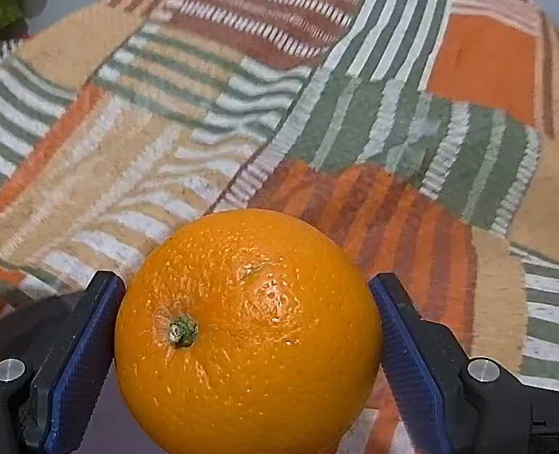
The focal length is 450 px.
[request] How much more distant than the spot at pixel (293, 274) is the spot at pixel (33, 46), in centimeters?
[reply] 29.8
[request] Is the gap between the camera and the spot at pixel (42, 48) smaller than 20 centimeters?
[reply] nope
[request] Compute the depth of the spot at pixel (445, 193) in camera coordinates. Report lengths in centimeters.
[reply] 32.8
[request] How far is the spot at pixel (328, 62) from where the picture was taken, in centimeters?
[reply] 41.4
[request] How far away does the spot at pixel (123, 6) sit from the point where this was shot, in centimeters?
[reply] 44.5
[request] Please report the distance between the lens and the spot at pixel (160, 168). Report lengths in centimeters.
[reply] 35.1
